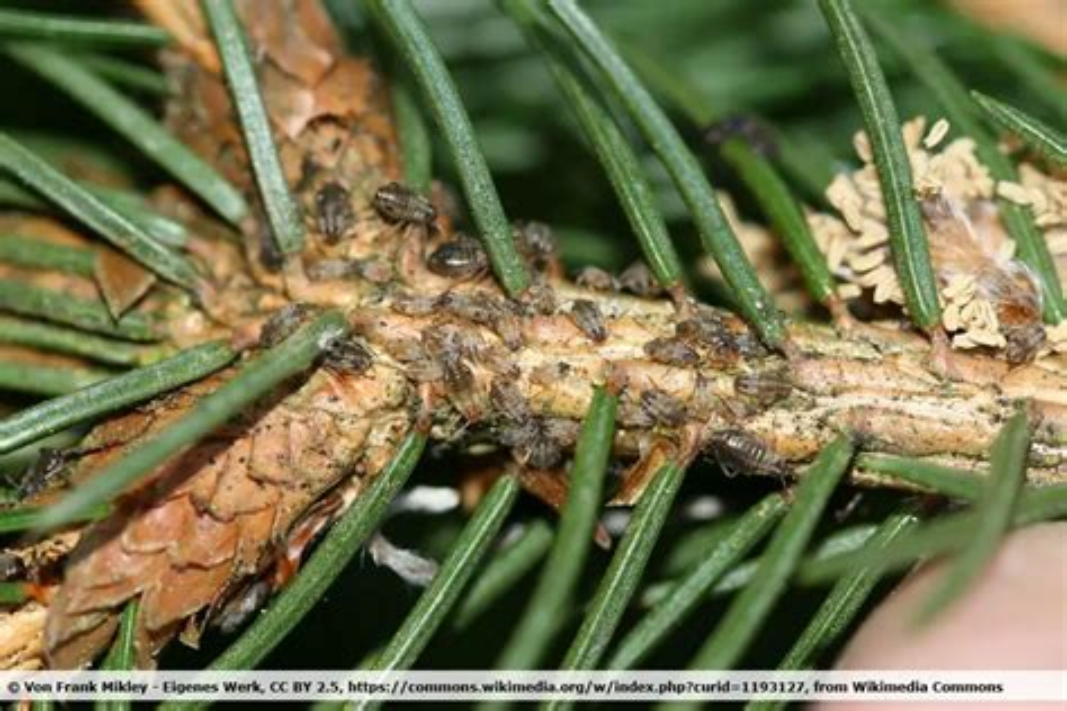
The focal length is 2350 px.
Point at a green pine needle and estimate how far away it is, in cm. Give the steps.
Location: (201, 417)
Endpoints: (41, 527), (343, 318)
Size in pixels = sqrt((343 - 41)**2 + (527 - 318)**2) = 367 px
True size ~ 1.2 cm
Depth = focal length * true size / size in pixels = 2350 * 1.2 / 367 = 7.7 cm
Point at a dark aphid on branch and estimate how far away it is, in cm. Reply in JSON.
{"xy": [485, 313], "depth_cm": 9.6}
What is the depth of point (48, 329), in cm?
10.0
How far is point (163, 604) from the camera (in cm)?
9.1
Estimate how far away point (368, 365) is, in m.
0.095
